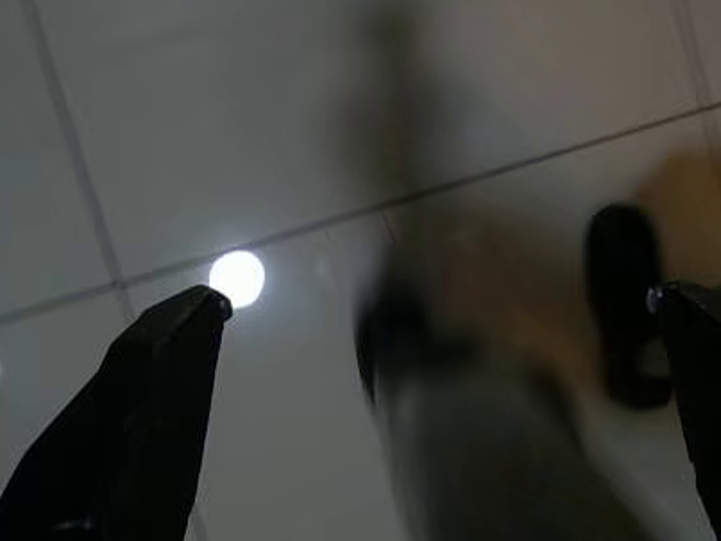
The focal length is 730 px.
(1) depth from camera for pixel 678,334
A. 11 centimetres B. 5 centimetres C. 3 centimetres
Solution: A
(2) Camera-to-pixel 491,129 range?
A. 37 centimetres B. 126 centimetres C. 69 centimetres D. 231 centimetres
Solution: C
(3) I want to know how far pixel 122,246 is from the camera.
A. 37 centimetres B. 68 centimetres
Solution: B
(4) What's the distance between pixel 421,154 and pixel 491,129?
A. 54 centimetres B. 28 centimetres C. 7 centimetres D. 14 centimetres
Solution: C
